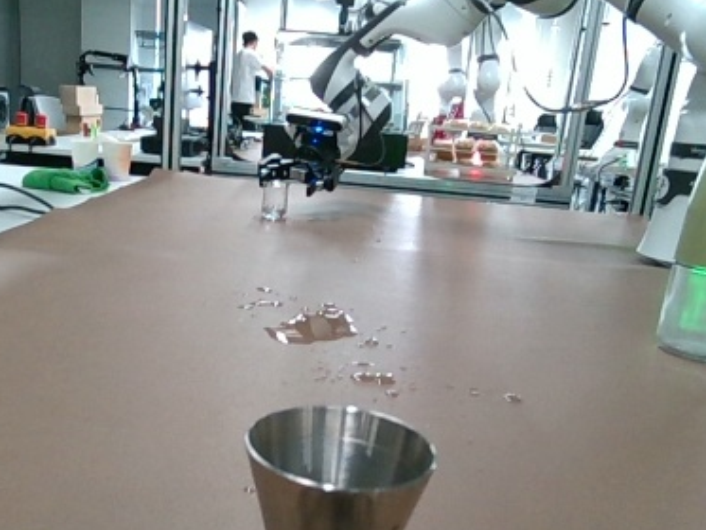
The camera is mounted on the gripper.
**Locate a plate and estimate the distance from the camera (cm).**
I can't answer that: there isn't a plate in the photo.

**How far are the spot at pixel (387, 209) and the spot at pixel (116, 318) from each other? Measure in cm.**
95.5 centimeters

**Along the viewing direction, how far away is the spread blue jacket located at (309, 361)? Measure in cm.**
No spread blue jacket in view, so I can't say.

